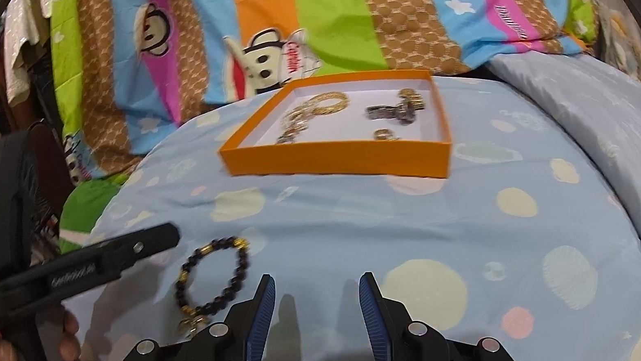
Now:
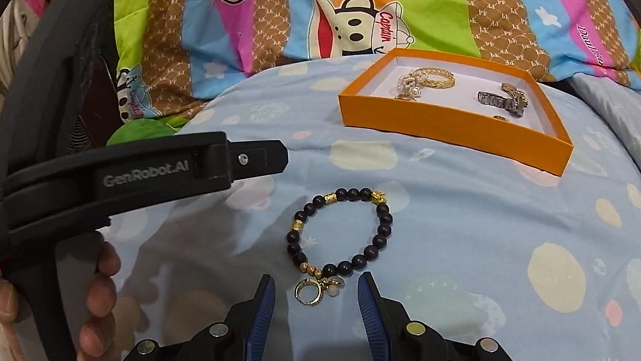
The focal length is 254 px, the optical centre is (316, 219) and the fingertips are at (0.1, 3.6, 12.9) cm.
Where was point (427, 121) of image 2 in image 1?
[298, 158]
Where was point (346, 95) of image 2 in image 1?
[226, 150]
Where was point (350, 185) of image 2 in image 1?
[221, 235]
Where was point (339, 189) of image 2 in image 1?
[212, 241]
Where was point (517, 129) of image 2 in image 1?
[388, 144]
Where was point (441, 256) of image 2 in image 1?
[285, 290]
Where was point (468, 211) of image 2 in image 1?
[320, 244]
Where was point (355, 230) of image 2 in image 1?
[222, 274]
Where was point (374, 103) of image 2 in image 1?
[250, 153]
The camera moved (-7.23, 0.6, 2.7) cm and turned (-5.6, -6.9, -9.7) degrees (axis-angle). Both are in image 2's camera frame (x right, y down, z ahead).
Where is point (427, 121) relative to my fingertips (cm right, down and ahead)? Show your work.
Same point in image 1: (298, 158)
Lens distortion: too large to triangulate
Depth by eye ≈ 17.4 cm
Right of the camera ≈ 8.6 cm
Down from the camera ≈ -7.7 cm
From the fingertips = (right, down, depth) − fingertips = (8.6, -7.7, 17.4) − (0.1, 3.6, 12.9) = (8.5, -11.3, 4.5) cm
Between the fingers? no
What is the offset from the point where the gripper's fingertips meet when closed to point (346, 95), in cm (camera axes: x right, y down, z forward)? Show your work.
Same point in image 1: (226, 150)
Lens distortion: too large to triangulate
Depth by eye ≈ 19.5 cm
Right of the camera ≈ 2.5 cm
Down from the camera ≈ -10.4 cm
From the fingertips = (right, down, depth) − fingertips = (2.5, -10.4, 19.5) − (0.1, 3.6, 12.9) = (2.4, -14.0, 6.6) cm
Between the fingers? no
